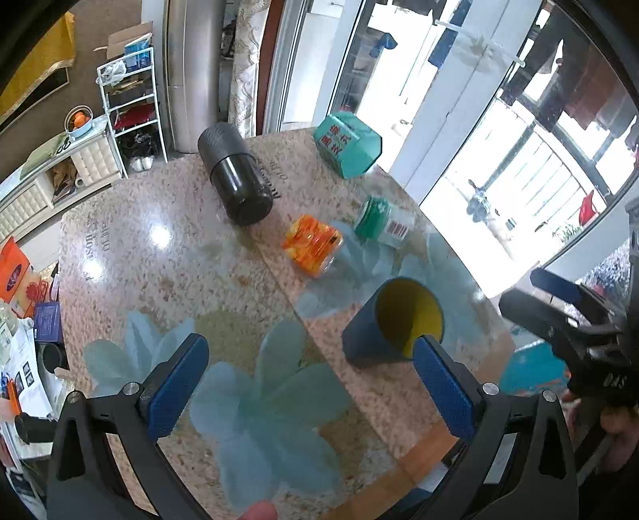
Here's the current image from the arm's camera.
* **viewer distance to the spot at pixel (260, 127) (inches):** 59.3
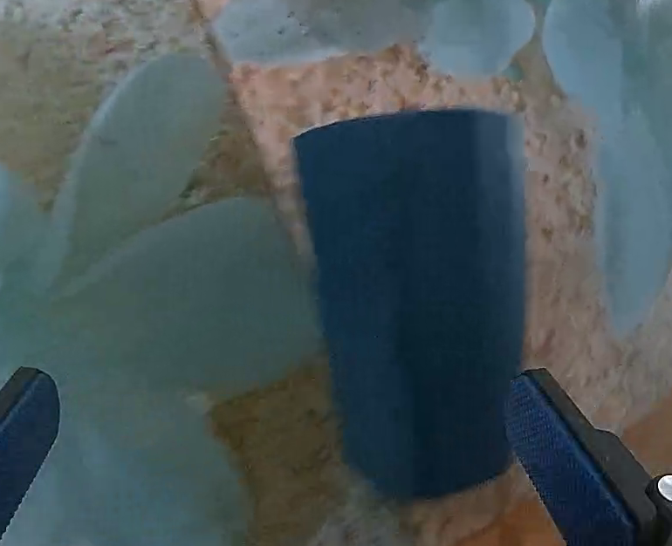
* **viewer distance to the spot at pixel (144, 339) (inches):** 7.5
